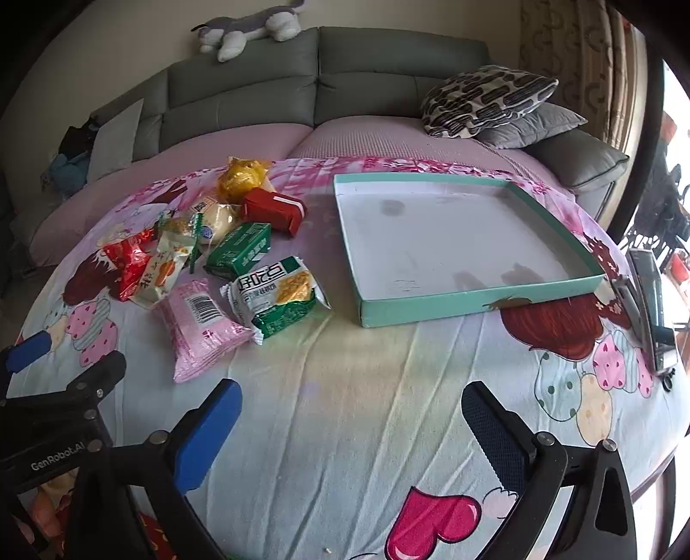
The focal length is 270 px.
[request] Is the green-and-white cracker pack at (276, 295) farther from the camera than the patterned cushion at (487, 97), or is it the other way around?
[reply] The patterned cushion is the more distant one.
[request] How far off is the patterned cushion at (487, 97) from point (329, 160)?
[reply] roughly 46.9 cm
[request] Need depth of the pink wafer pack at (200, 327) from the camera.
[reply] Approximately 16.3 cm.
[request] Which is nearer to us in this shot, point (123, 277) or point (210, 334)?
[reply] Point (210, 334).
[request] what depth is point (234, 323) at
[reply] Point (234, 323) sits about 17.5 cm away.
